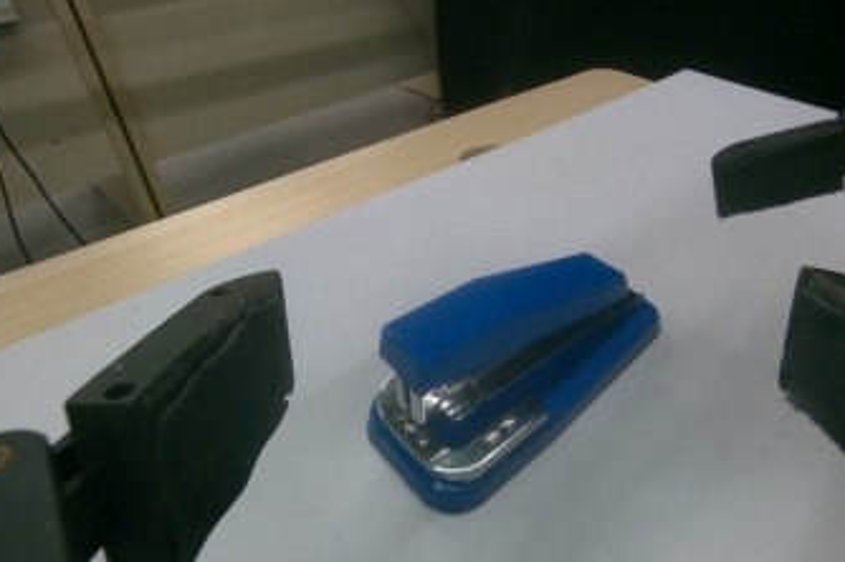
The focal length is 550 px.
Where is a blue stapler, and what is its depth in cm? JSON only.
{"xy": [509, 353], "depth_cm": 19.0}
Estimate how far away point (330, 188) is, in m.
0.397
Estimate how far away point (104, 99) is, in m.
1.148
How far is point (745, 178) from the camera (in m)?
0.174
